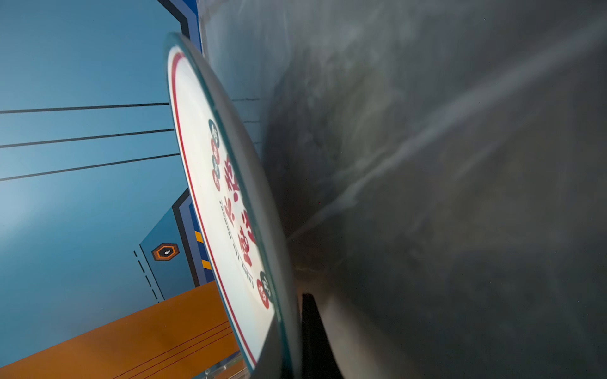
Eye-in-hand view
From the lens, the surface at (383, 356) is about 7.4cm away.
From the lens, the surface at (153, 54) is about 26.4cm away.
From the lens, the surface at (259, 322) is about 15.0cm away.
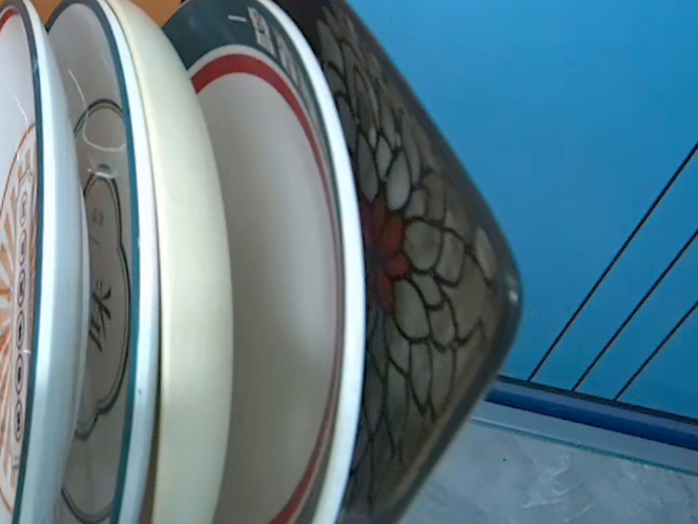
From the lens, the surface at (361, 326) is about 17.2cm away.
From the lens, the surface at (589, 152) is about 60.3cm away.
From the lens, the surface at (83, 500) is about 17.0cm away.
